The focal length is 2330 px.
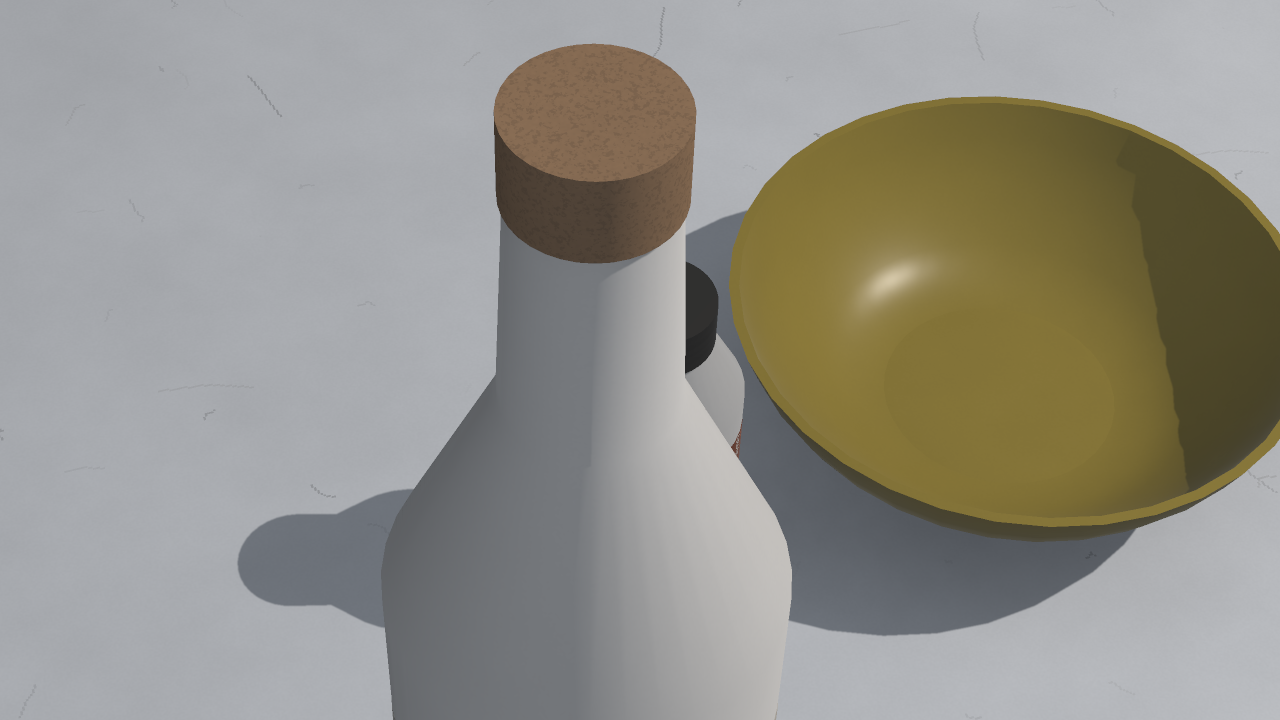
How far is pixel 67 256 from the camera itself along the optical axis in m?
0.735

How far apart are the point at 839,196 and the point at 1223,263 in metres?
0.118

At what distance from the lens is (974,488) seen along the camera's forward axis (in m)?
0.678

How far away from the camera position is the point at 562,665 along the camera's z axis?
39.9cm

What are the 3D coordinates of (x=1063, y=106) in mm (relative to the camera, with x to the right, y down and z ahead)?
(131, -79, 724)

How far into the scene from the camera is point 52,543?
661 millimetres

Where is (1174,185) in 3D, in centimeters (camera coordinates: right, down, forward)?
(16.4, -5.3, 71.4)

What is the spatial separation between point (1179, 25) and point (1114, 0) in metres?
0.025

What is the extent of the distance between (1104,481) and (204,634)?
0.262 m

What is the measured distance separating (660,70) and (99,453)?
1.236 feet

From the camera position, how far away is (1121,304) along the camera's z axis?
0.721 metres

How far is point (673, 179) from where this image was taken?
34.2cm

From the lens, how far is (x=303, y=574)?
2.155 ft

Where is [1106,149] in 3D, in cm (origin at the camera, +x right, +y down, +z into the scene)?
(14.5, -6.5, 72.2)

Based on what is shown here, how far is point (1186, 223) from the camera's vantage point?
71.3 centimetres

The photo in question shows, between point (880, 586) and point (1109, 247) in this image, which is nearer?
point (880, 586)

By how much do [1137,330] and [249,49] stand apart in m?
0.316

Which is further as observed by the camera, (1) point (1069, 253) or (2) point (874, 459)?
(1) point (1069, 253)

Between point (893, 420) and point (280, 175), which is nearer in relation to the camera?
point (893, 420)

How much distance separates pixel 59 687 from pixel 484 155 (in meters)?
0.235

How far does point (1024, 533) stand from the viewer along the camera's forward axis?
0.623 meters
